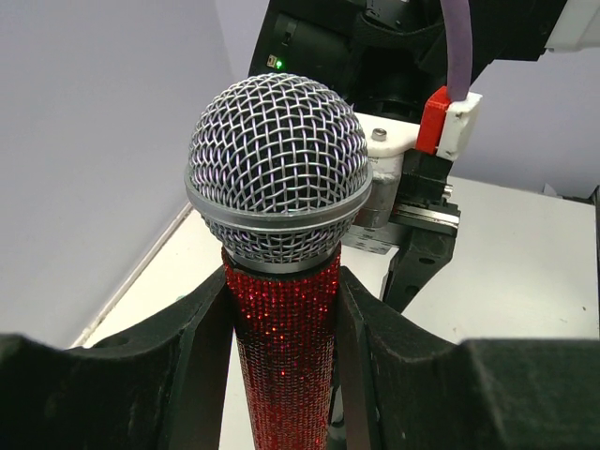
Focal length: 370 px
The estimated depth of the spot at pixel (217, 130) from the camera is 0.09 metres.
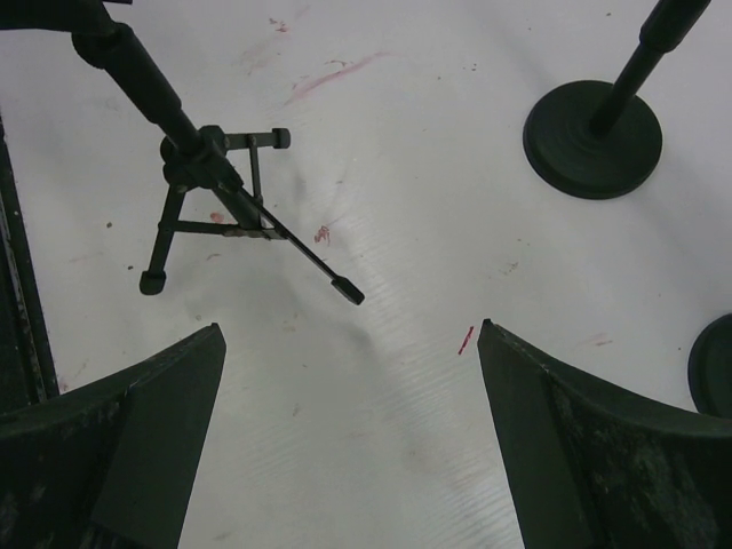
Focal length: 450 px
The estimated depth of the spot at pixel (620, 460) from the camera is 0.07 metres.
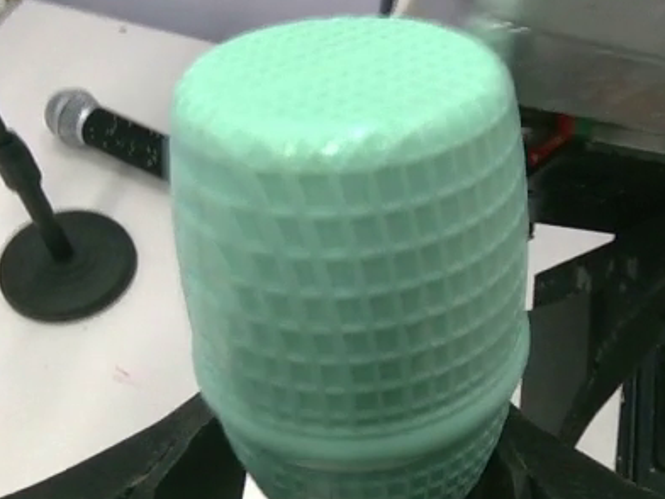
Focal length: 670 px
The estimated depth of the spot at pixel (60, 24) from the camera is 0.77 metres.
